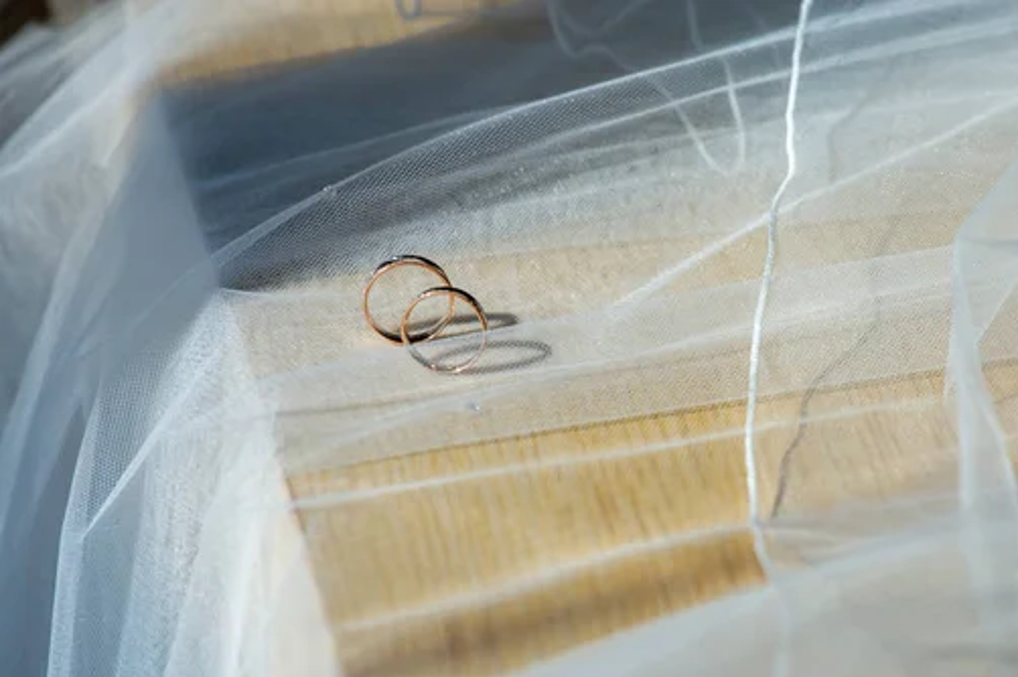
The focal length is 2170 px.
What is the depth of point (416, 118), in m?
0.61
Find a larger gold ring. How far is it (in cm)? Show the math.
Location: (406, 264)
Edges: (404, 341), (406, 256)
Size in pixels = sqrt((406 - 404)^2 + (341 - 256)^2) = 85 px
Actual size ≈ 2.0 cm
Distance = focal length * actual size / size in pixels = 2170 * 2.0 / 85 = 51.1 cm
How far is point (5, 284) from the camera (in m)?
0.63
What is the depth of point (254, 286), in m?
0.53
